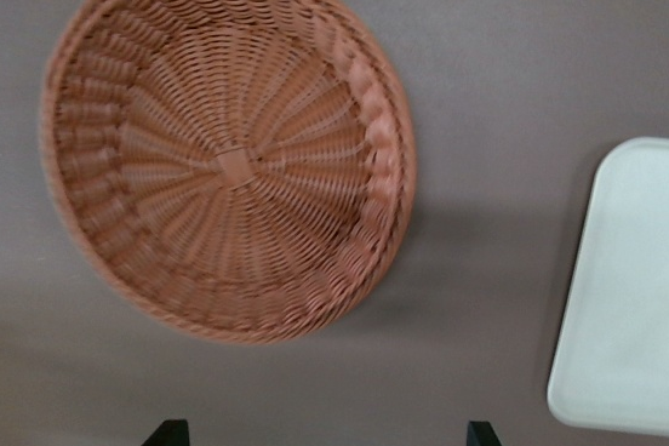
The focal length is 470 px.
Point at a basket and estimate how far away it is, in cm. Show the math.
Location: (227, 139)
Endpoints: (45, 161), (415, 161)
Size in the image = 415 - 45 = 370 px
Actual size ≈ 28.7 cm
Depth = focal length * actual size / size in the image = 470 * 28.7 / 370 = 36.5 cm
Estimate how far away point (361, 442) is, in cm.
49.1
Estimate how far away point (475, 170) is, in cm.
39.5
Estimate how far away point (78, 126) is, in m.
0.371
